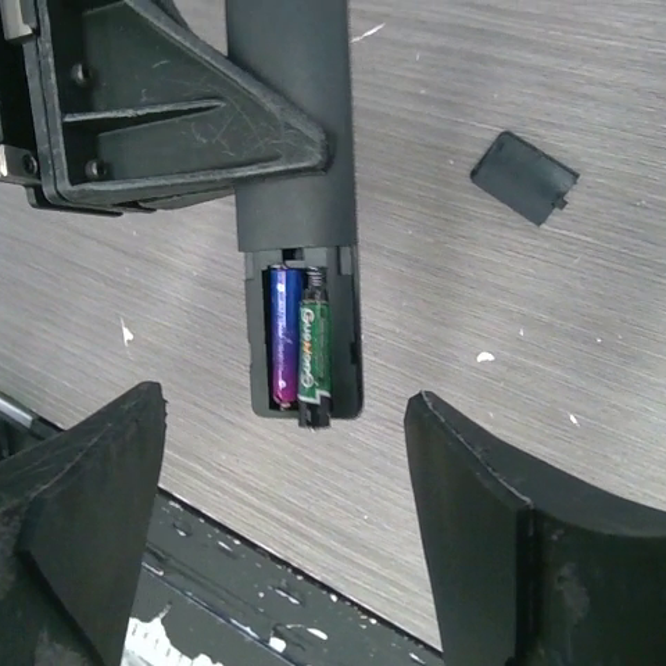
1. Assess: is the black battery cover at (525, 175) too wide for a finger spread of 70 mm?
no
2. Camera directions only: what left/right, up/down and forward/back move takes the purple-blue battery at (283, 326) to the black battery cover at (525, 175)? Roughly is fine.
150 mm right, then 99 mm up, then 190 mm forward
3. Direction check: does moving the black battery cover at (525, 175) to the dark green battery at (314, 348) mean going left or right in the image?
left
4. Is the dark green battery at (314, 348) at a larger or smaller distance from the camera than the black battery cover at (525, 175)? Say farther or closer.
closer
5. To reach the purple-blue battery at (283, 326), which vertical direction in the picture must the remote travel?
down
